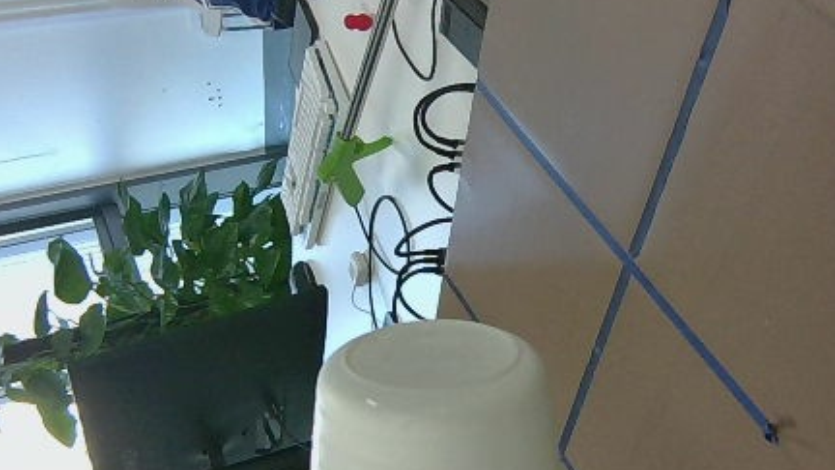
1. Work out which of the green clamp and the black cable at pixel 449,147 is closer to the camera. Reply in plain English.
The black cable.
